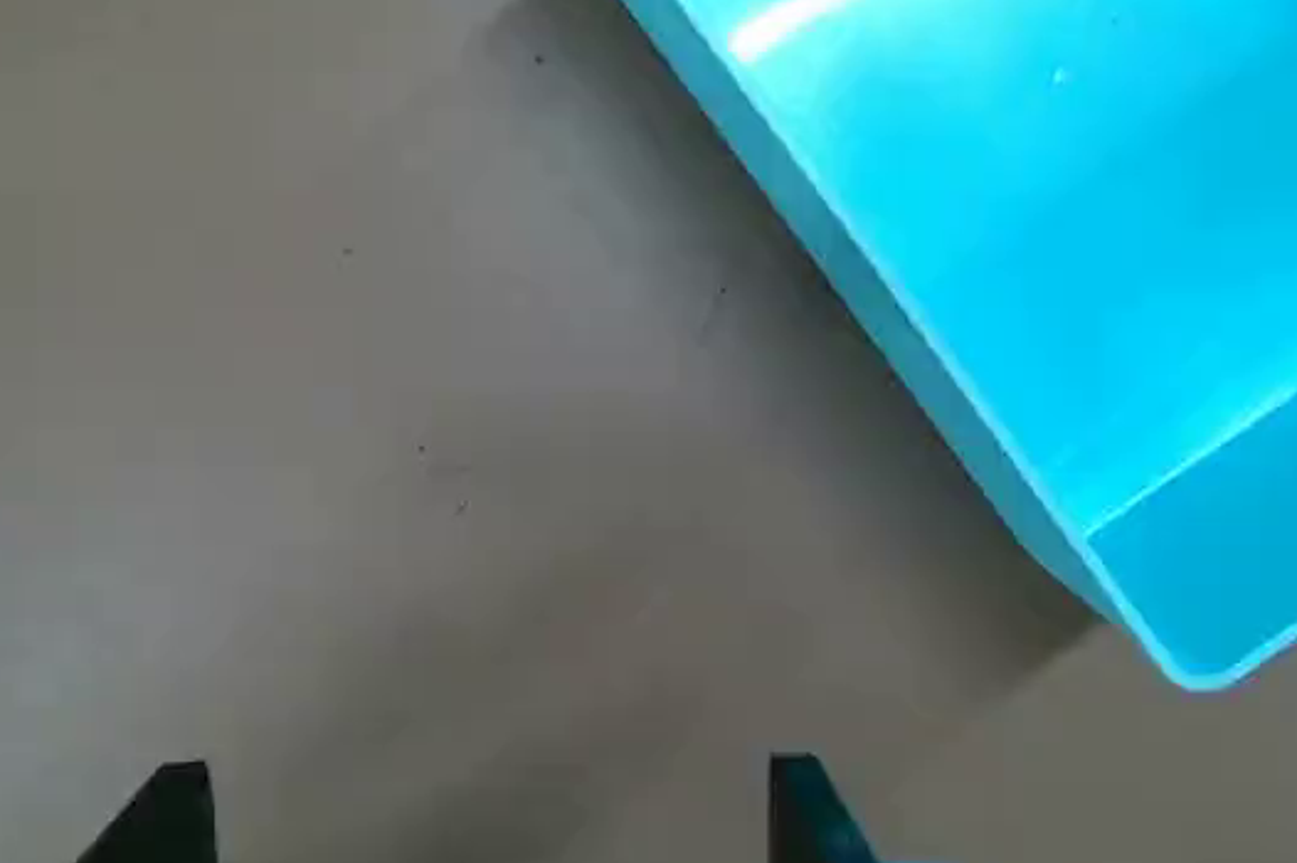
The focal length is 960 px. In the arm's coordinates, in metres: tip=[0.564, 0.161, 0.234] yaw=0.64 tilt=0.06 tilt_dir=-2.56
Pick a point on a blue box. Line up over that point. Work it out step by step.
Blue box: pixel (1039, 57)
Spot straight below the gripper: (565, 503)
Gap right in the picture: about 0.176 m
Gap up in the picture: about 0.168 m
Picture right, in the arm's axes = (cos(yaw), sin(yaw)) = (cos(0.64), sin(0.64)) = (0.802, 0.597)
Picture up, in the arm's axes = (-sin(yaw), cos(yaw)) = (-0.597, 0.802)
Move = gap right * picture right + gap up * picture up = 0.176 * (0.802, 0.597) + 0.168 * (-0.597, 0.802) = (0.041, 0.240) m
Goal = tip + move = (0.564, 0.161) + (0.041, 0.240) = (0.605, 0.401) m
Length of the move = sqrt(0.041^2 + 0.240^2) = 0.243 m
Lined up before the move (within 0.02 m)? 0.243 >= 0.02, so no
